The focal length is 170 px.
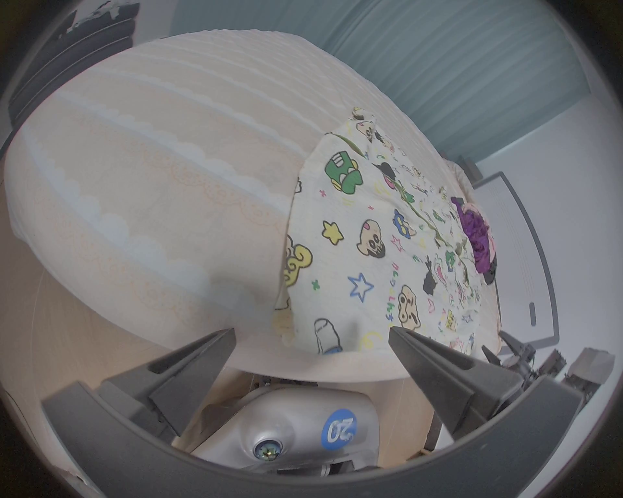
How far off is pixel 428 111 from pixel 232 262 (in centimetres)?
184.2

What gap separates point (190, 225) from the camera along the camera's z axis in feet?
0.296

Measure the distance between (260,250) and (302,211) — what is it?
0.162 ft

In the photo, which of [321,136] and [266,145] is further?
[321,136]

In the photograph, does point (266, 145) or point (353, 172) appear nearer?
point (266, 145)

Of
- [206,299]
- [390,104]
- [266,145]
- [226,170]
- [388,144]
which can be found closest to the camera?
[206,299]

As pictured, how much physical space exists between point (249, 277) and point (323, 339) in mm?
67

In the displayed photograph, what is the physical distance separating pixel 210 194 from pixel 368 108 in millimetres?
565

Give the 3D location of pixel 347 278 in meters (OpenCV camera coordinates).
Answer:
(0.030, 0.024, 0.135)

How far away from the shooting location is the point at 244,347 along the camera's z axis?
88 mm

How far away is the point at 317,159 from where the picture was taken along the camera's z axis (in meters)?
0.175

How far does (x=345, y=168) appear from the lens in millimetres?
194

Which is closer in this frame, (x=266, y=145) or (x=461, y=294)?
(x=266, y=145)

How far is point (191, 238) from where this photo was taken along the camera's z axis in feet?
0.291

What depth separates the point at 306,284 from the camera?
0.116 metres

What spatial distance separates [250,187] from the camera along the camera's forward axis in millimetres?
121

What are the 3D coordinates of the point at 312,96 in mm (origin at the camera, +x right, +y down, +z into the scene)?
(3, -285, 248)

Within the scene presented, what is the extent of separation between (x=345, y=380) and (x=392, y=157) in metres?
0.389

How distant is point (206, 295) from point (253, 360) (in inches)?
1.91

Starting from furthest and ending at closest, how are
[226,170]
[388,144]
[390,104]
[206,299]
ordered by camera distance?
[390,104]
[388,144]
[226,170]
[206,299]

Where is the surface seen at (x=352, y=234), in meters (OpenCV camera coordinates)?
(0.040, -0.014, 0.157)

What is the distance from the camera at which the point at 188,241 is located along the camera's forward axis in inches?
3.44

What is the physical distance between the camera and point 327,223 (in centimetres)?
14.5
